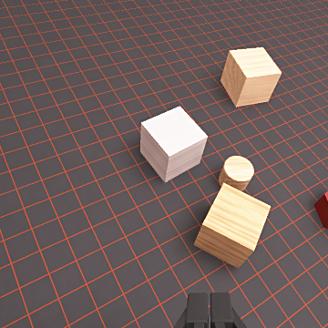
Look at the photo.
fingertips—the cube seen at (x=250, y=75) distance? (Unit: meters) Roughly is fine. 0.25 m
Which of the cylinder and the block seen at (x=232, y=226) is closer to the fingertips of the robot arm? the block
